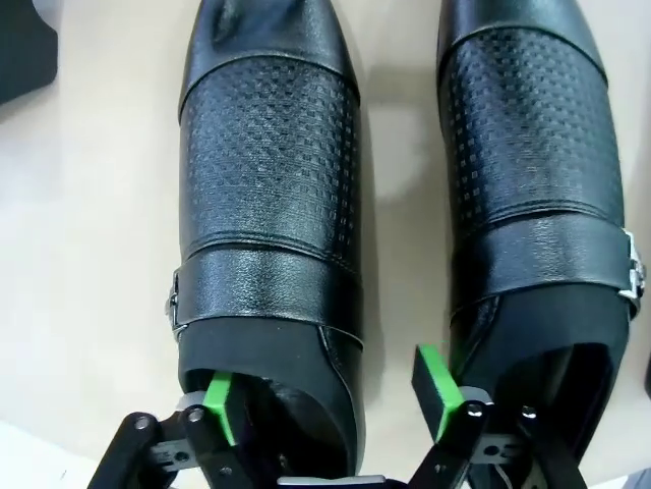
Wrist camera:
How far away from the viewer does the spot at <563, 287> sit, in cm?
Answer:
9
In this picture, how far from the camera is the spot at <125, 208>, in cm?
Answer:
20
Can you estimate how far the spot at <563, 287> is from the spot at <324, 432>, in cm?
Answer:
9
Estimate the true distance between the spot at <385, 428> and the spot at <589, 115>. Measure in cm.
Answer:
22
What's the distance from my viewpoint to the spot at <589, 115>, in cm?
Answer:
10
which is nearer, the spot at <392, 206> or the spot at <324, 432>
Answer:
spot at <324, 432>
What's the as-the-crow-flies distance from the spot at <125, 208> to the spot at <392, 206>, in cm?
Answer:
16
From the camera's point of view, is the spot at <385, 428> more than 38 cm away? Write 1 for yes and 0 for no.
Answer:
0
